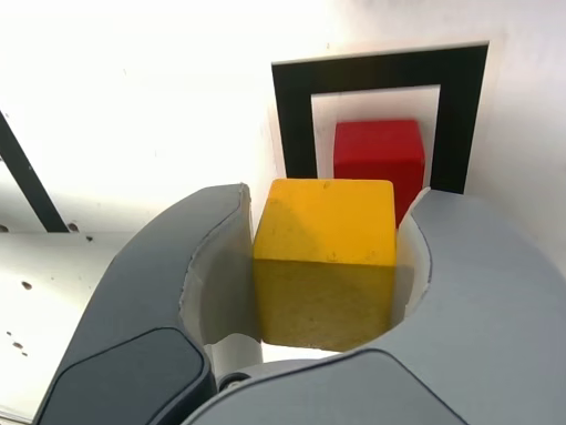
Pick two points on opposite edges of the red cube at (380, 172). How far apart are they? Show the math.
Actual size: about 3.9 cm
Opposite edges: (333, 172), (423, 172)
Apparent size = 423 - 333 = 90 px
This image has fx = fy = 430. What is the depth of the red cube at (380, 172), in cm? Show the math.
Distance = focal length * actual size / apparent size = 430 * 3.9 / 90 = 18.6 cm
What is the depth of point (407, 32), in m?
0.192
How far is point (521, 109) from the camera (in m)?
0.203
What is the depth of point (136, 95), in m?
0.238
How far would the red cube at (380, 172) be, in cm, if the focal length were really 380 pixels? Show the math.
Distance = focal length * actual size / apparent size = 380 * 3.9 / 90 = 16.5 cm
